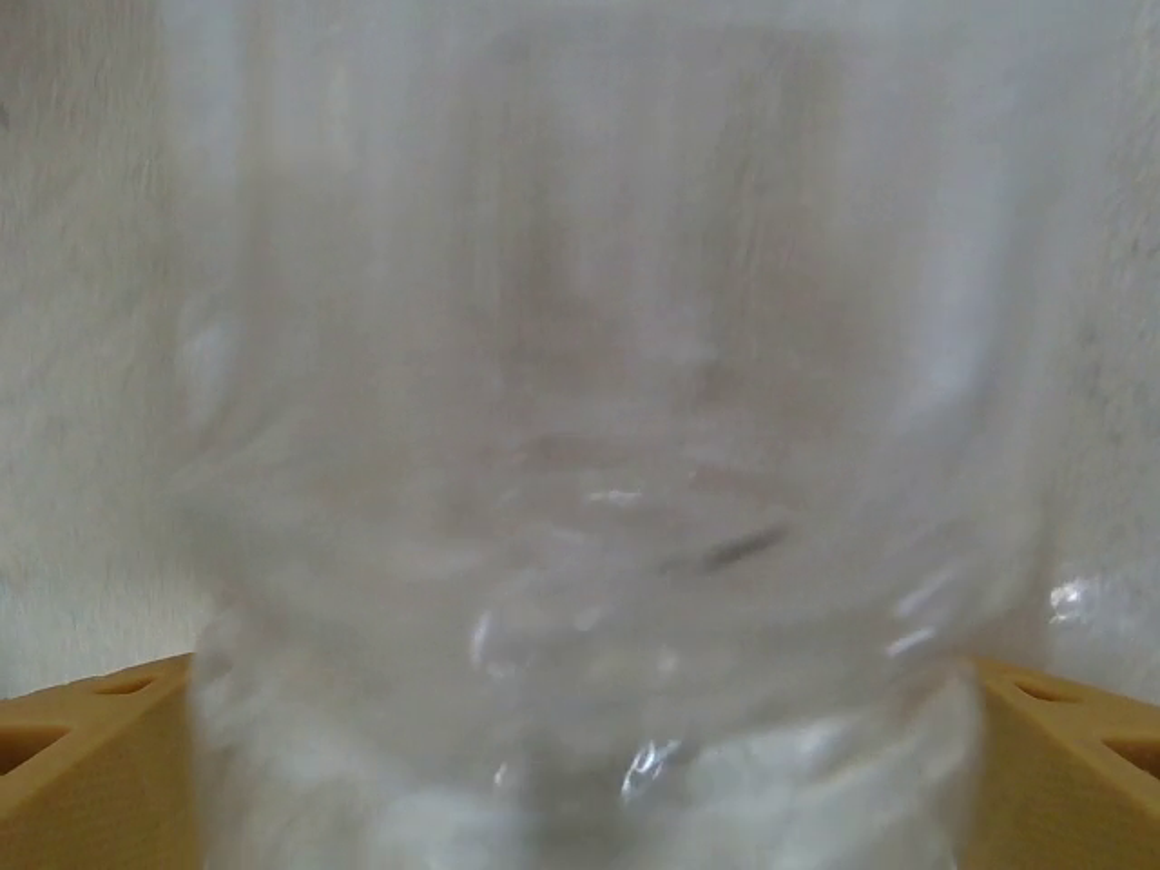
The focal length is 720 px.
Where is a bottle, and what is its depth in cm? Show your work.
Pixel: (618, 357)
Edge pixels: (191, 435), (1041, 435)
Span in pixels = 1041 − 191 = 850 px
Actual span ≈ 11.3 cm
Distance from the camera = focal length × actual span / span in pixels = 720 × 11.3 / 850 = 9.6 cm
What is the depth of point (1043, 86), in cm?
7.7
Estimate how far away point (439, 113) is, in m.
0.09
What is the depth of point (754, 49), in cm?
8.1
